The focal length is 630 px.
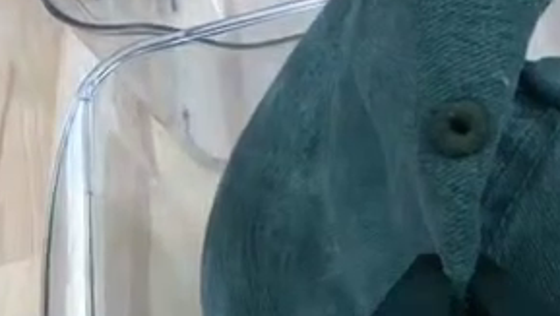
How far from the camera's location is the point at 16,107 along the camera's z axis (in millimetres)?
340

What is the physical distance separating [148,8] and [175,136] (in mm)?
80

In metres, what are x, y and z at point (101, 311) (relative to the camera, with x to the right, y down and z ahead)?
(-0.072, 0.064, 0.273)

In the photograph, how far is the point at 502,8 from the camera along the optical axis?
0.100 metres

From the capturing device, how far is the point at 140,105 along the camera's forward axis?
0.324m

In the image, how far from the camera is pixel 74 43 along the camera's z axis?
0.356 metres

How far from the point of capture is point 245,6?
13.60 inches

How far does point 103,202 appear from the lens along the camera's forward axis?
0.299 metres

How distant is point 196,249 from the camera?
0.914 feet

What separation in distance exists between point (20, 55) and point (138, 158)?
10.2 centimetres

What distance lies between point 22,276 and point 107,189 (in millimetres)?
50

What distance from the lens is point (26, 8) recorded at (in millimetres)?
377

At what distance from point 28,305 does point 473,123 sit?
0.788 feet

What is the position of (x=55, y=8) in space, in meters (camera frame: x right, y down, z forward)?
(-0.071, -0.048, 0.219)

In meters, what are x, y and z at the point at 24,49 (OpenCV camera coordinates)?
(-0.133, -0.057, 0.361)

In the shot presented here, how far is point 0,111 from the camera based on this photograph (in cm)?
34.1
